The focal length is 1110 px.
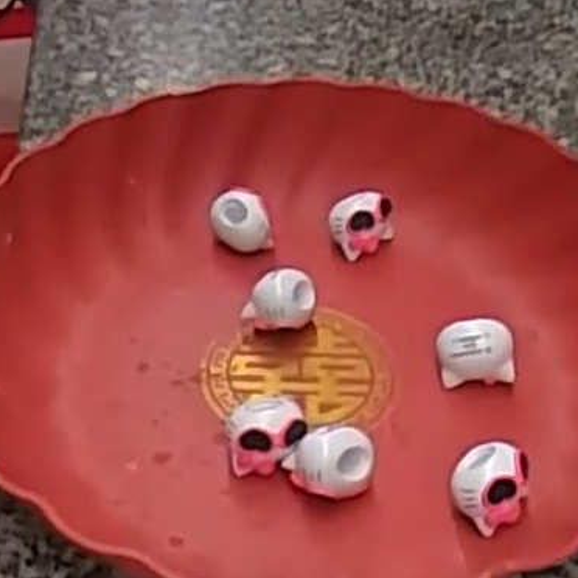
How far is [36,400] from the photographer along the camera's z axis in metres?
0.38

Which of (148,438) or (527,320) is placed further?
(527,320)

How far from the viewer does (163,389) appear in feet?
1.28

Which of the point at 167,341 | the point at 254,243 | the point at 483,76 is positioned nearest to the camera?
the point at 167,341

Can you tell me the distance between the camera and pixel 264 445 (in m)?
0.35

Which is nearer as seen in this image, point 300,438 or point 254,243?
point 300,438

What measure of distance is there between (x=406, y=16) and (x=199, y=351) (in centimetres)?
29.5

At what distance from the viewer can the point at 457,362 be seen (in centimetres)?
38.8

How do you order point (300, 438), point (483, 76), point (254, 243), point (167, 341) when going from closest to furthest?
point (300, 438) < point (167, 341) < point (254, 243) < point (483, 76)

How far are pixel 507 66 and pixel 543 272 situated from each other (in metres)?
0.19

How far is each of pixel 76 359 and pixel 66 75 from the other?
215 millimetres

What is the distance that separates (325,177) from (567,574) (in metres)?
0.20

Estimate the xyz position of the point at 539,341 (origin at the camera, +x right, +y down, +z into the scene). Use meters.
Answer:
(0.092, 0.019, 0.413)

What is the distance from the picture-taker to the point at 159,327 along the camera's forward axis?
41.0 centimetres

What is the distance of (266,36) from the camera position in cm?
59.9

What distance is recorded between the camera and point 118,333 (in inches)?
16.03

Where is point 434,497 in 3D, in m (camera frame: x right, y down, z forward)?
(0.046, 0.067, 0.354)

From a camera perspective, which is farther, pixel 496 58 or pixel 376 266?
pixel 496 58

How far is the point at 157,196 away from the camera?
1.495ft

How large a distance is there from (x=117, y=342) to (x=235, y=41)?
249 mm

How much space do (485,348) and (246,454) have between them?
9.3cm

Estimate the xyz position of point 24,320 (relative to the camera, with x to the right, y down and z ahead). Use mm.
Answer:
(-96, 12, 397)

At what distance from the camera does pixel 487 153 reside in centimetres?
44.8
